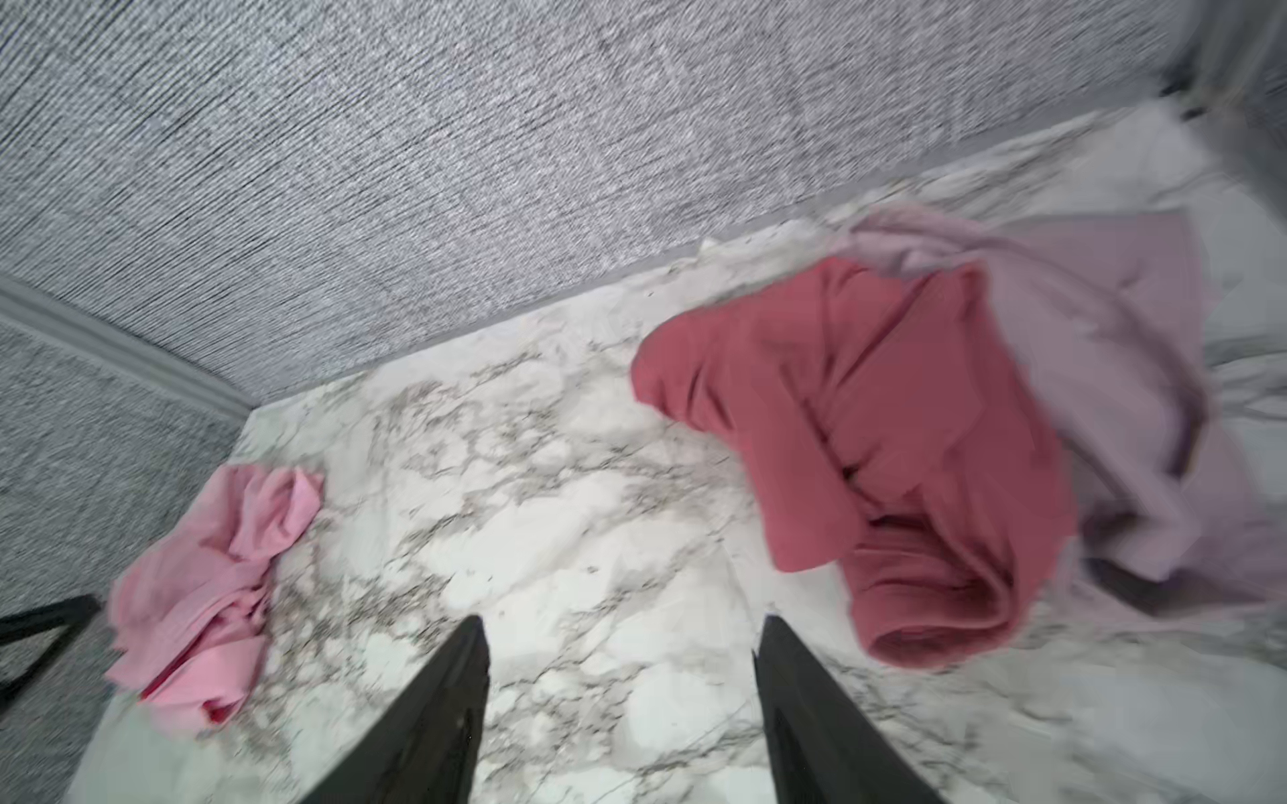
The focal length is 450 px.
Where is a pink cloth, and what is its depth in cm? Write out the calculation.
Position in the image: (190, 595)
Edges: (135, 561), (265, 609)
Size in the image = √((265 - 135)² + (609 - 561)²) = 139 px
Real size ≈ 14.7 cm
Distance = focal length × real size / size in the image = 450 × 14.7 / 139 = 47.6 cm
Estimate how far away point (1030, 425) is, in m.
0.204
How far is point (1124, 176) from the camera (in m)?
0.308
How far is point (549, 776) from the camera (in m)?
0.291
